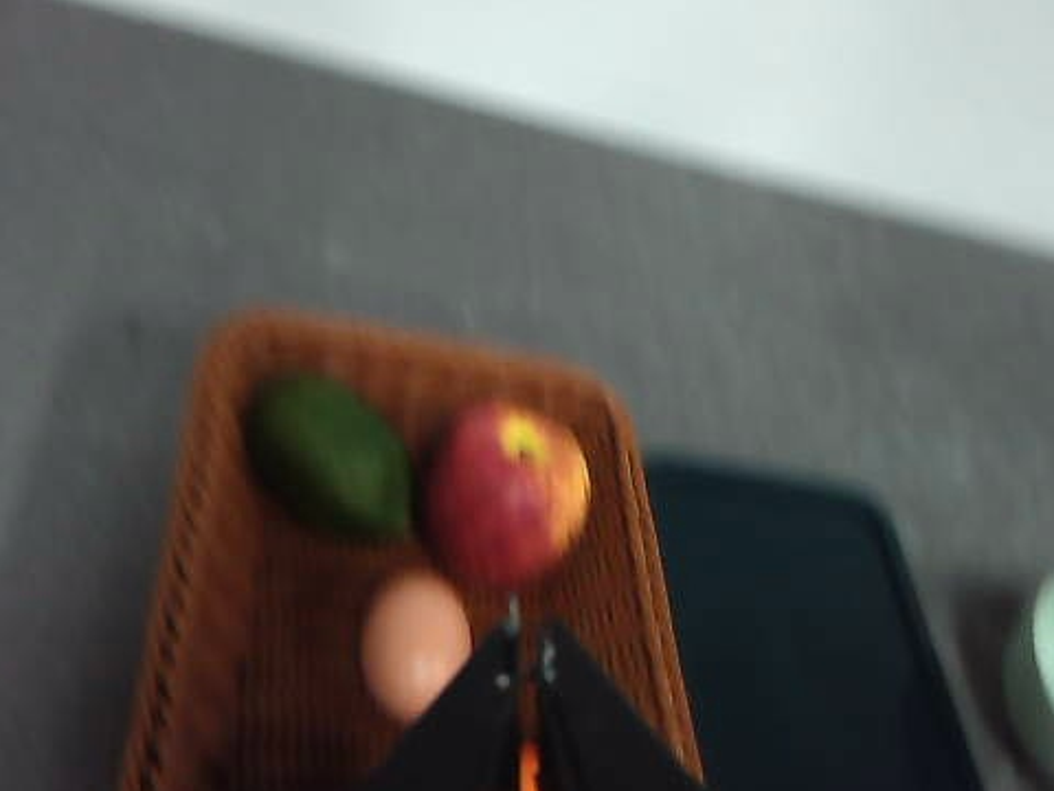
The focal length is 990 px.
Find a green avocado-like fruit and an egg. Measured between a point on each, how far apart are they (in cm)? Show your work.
Green avocado-like fruit: pixel (326, 453), depth: about 40.5 cm
Egg: pixel (413, 629), depth: about 38.1 cm
Difference across the image: about 7.7 cm
Depth difference = 40.5 - 38.1 = 2.4 cm
Total distance = sqrt(difference across the image^2 + depth difference^2) = sqrt(7.7^2 + 2.4^2) = 8.1 cm
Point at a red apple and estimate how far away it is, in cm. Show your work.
Pixel: (506, 480)
Edge pixels: (490, 585), (522, 410)
Size in the image = sqrt((522 - 490)^2 + (585 - 410)^2) = 178 px
True size: about 7.7 cm
Distance = focal length * true size / size in the image = 990 * 7.7 / 178 = 42.8 cm
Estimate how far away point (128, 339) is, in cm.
48.1
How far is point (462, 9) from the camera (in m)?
0.67
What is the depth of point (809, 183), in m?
0.81
